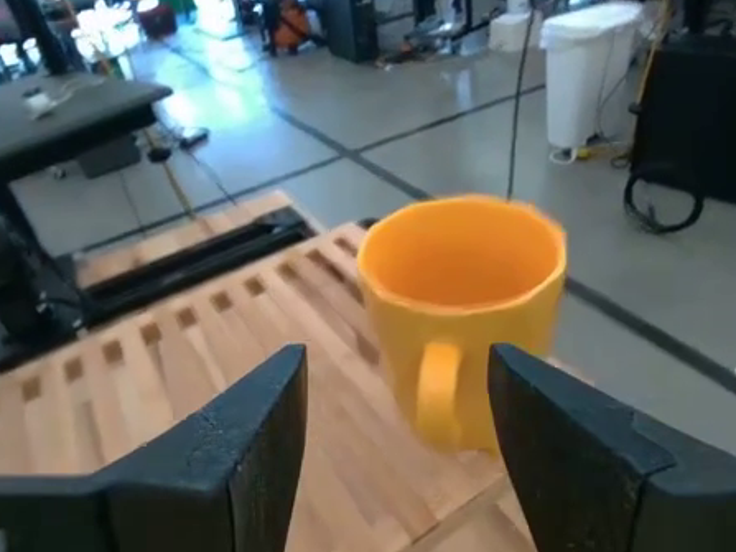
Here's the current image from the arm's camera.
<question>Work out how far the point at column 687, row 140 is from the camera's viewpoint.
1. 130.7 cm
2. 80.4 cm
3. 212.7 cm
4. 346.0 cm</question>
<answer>3. 212.7 cm</answer>
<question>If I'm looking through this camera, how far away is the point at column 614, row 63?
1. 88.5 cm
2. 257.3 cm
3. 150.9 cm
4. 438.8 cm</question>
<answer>2. 257.3 cm</answer>
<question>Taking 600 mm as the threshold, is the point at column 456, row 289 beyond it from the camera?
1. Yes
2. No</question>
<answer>2. No</answer>
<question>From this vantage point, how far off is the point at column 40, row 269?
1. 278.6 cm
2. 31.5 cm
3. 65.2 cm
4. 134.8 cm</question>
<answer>3. 65.2 cm</answer>
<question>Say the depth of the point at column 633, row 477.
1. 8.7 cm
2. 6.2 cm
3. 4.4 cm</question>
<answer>2. 6.2 cm</answer>
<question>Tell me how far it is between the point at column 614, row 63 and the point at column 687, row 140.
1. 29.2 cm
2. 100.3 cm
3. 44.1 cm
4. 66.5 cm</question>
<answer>4. 66.5 cm</answer>
